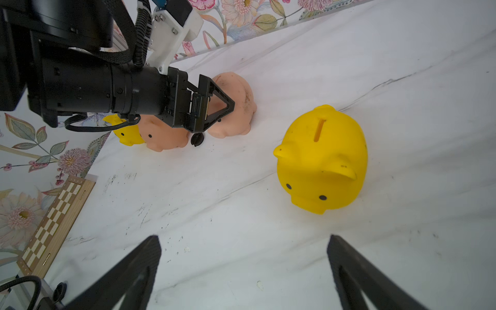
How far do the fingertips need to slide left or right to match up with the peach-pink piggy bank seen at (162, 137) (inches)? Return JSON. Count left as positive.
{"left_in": 6.6}
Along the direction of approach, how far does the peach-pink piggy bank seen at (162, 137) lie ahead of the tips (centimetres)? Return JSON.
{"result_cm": 26.7}
